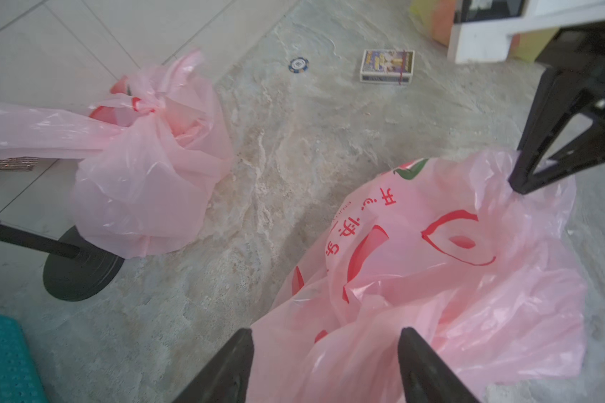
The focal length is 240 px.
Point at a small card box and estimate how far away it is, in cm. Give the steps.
Position in the image: (387, 66)
Edges: (361, 64), (413, 68)
Size in pixels = sqrt((413 - 361)^2 + (68 - 64)^2) = 52 px
True size ≈ 8.9 cm
Distance = focal length * true size / size in pixels = 240 * 8.9 / 52 = 41.1 cm
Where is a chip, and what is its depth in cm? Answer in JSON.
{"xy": [299, 64], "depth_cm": 46.1}
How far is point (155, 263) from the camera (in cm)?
32.2
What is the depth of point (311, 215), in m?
0.324
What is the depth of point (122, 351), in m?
0.279
